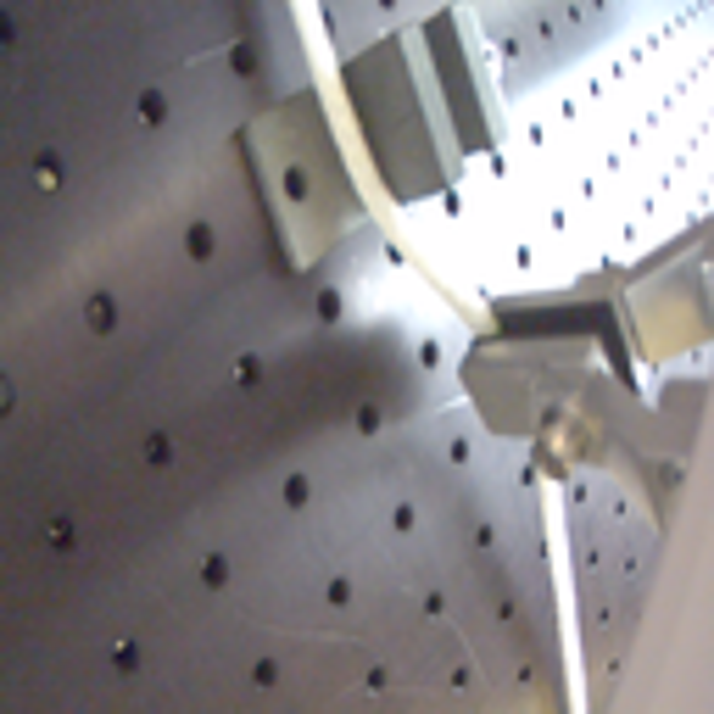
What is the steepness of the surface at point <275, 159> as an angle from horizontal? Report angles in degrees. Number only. 2
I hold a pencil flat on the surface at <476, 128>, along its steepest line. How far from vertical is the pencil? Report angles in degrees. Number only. 4
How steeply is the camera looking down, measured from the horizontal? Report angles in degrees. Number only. 54
